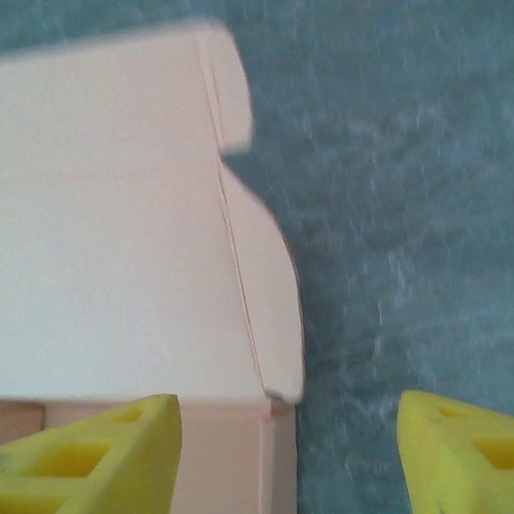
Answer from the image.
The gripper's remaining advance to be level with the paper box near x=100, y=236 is 0.077 meters.
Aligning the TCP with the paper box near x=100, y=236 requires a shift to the left.
